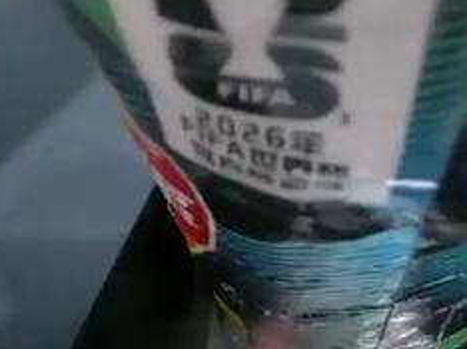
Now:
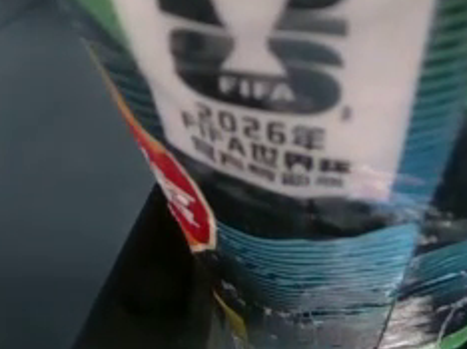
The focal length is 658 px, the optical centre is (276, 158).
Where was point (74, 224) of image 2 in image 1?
out of view
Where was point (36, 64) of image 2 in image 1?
out of view
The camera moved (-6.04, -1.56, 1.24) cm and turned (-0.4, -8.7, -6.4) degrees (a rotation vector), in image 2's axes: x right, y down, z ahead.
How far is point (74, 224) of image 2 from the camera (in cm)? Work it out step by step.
In image 1: out of view, so can't triangulate
Depth by eye ~ 27.6 cm
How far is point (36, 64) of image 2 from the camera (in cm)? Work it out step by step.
In image 1: out of view, so can't triangulate
Depth by eye ~ 32.5 cm
